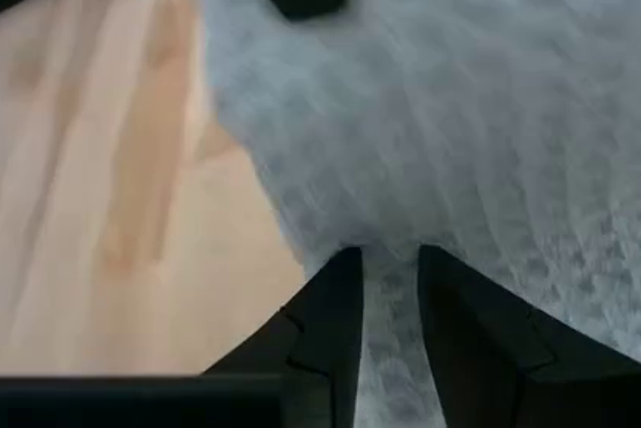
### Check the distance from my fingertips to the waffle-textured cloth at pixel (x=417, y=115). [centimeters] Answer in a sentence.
Right now, the waffle-textured cloth at pixel (x=417, y=115) is 4 cm from the gripper tips.

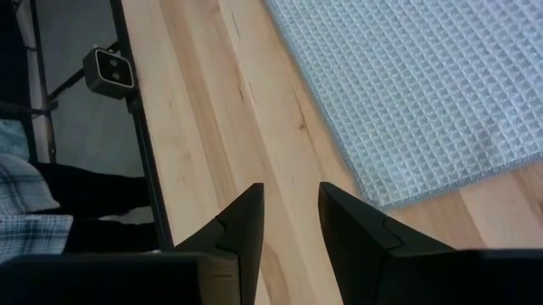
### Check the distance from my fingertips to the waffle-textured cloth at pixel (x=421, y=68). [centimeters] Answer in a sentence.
Right now, the waffle-textured cloth at pixel (x=421, y=68) is 17 cm from the gripper tips.

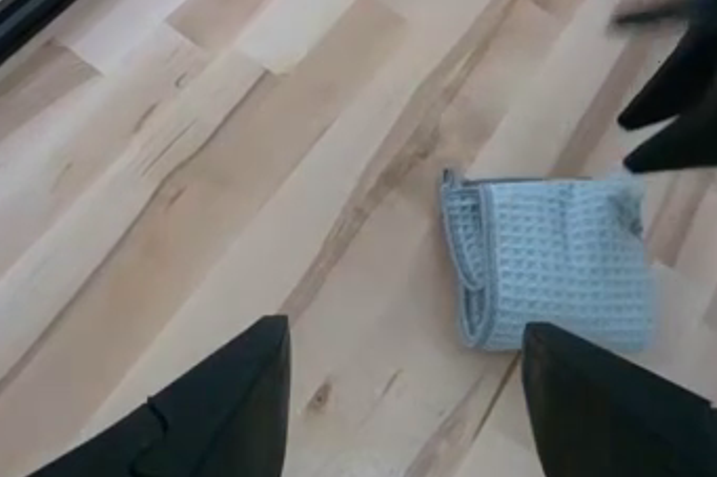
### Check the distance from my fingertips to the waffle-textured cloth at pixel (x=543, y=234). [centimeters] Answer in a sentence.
Right now, the waffle-textured cloth at pixel (x=543, y=234) is 28 cm from the gripper tips.

